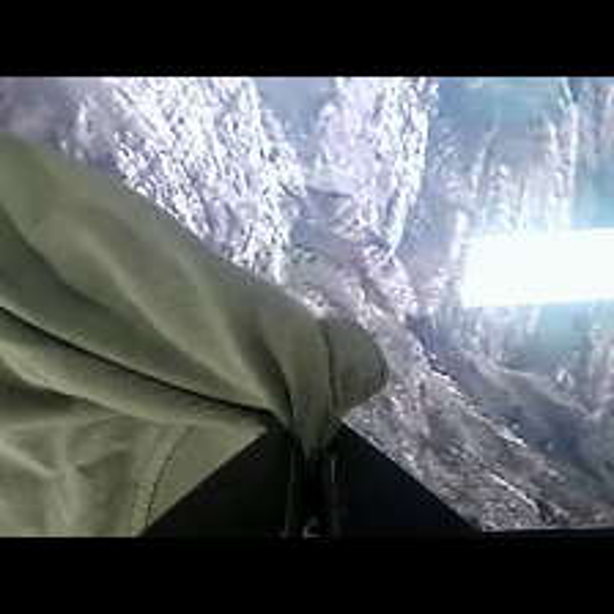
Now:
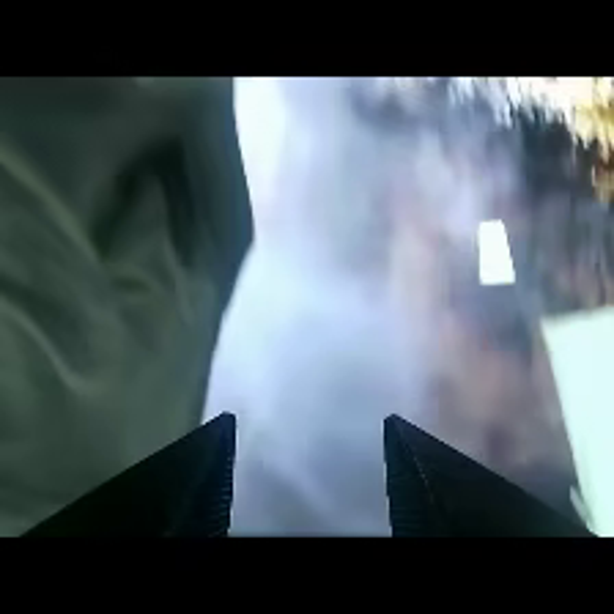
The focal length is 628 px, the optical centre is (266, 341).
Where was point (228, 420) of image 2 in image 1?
on the gripper
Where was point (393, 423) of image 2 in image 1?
on the gripper
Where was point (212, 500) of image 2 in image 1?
on the gripper
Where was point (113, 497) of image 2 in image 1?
on the gripper
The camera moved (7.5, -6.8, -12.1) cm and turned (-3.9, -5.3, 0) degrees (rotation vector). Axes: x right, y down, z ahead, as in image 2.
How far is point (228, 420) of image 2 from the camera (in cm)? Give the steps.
Match in image 1: it moves with the camera, so can't triangulate
Estimated depth ~ 16.1 cm
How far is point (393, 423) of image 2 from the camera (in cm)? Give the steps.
Match in image 1: it moves with the camera, so can't triangulate
Estimated depth ~ 15.8 cm
